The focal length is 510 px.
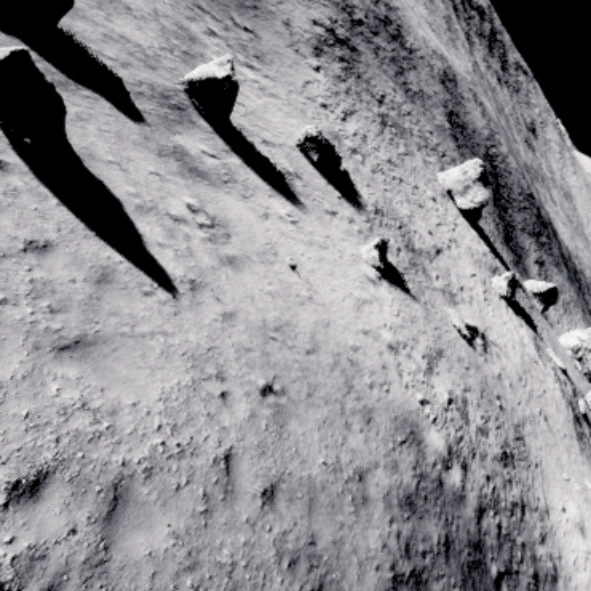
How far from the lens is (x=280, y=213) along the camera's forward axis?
20096mm

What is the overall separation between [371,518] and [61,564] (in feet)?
22.7

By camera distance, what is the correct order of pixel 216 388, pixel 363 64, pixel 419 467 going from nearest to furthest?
1. pixel 216 388
2. pixel 419 467
3. pixel 363 64

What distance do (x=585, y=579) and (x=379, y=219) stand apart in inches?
825

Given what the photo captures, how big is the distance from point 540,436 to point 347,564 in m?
20.5

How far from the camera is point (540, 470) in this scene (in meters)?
23.5

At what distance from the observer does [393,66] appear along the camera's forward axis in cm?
6176

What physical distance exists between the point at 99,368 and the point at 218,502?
9.37ft

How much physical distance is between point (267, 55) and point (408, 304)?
22594 mm

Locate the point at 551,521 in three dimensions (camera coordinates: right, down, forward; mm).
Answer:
(11306, 9952, 21157)

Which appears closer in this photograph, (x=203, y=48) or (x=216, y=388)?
(x=216, y=388)

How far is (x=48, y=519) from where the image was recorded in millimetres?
6682

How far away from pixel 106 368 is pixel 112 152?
698cm

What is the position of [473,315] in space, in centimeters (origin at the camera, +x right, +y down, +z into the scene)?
(1183, 130, 3242)

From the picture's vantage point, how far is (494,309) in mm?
38088

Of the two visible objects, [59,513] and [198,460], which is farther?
[198,460]

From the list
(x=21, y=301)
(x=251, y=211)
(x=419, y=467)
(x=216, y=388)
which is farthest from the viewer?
(x=251, y=211)

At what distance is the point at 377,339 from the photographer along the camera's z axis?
18.6 m

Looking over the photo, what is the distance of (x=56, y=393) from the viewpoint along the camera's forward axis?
7.77 m

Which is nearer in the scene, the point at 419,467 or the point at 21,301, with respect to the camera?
the point at 21,301

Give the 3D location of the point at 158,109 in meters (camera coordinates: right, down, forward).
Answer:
(-4.47, -6.29, 18.05)

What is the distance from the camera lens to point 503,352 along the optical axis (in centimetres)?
3139

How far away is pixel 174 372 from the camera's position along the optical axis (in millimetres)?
9645
